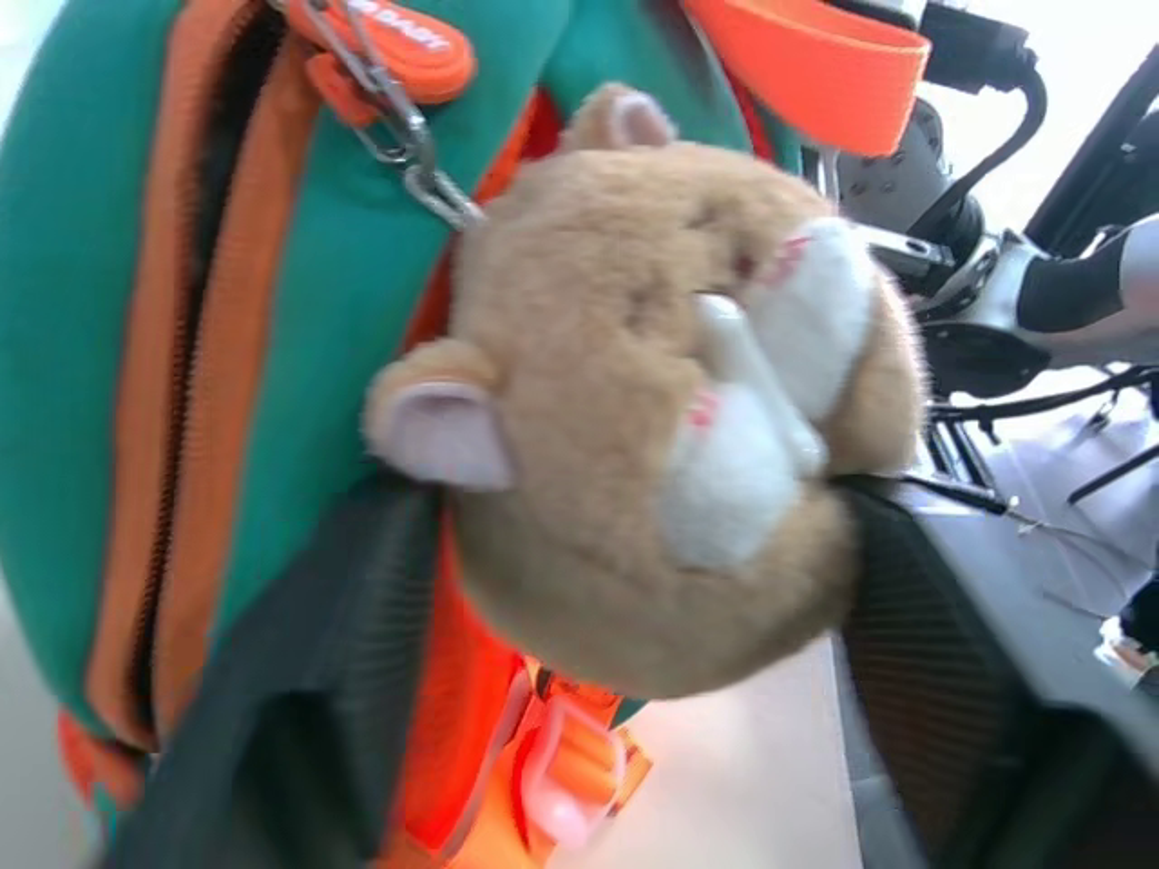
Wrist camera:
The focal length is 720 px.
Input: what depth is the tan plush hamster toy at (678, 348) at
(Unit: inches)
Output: About 3.2 in from the camera.
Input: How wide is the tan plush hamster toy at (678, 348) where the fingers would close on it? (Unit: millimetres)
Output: About 55 mm across.
